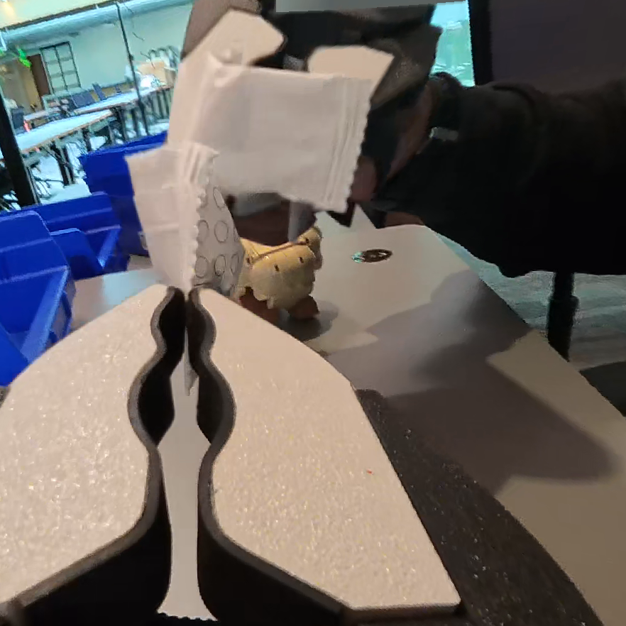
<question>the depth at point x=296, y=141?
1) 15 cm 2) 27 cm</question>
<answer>1) 15 cm</answer>
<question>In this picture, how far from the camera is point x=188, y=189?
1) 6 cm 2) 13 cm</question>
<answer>2) 13 cm</answer>
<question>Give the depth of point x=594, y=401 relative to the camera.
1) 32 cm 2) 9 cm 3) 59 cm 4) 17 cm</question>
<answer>1) 32 cm</answer>
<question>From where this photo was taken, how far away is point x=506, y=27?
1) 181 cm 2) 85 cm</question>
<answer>2) 85 cm</answer>
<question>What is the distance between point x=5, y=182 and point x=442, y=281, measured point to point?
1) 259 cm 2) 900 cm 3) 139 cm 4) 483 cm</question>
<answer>4) 483 cm</answer>
